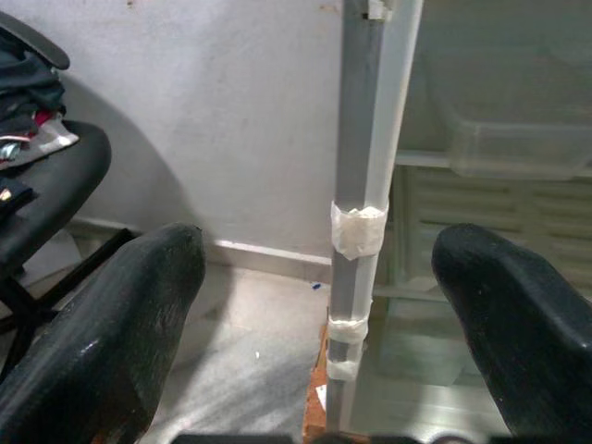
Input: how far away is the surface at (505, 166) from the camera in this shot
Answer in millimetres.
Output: 290 mm.
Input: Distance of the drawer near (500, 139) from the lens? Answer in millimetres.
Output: 275 mm.
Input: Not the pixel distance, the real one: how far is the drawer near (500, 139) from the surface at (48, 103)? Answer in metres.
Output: 0.714 m.
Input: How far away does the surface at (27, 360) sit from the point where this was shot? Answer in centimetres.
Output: 5.6 cm.
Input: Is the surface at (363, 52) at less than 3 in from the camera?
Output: No.
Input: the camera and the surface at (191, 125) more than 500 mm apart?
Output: Yes.
